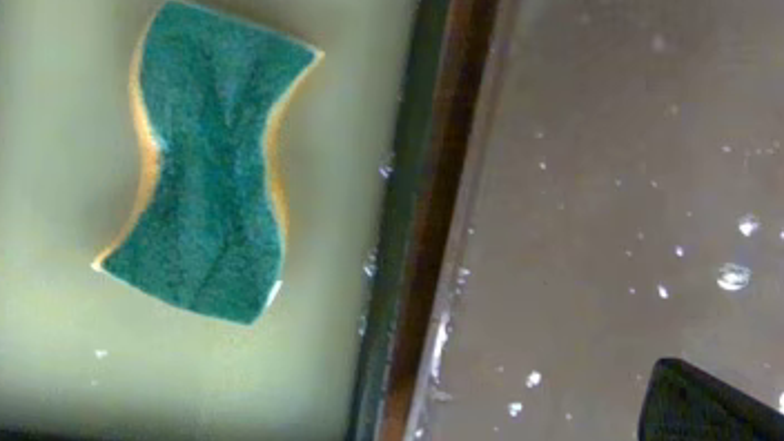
- Looking at the image, is the green sponge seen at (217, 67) situated on the gripper's left or right?
= left
- how far is the green sponge in front of gripper along the direction its pointing
Measure in cm. No need to be exact.
= 19
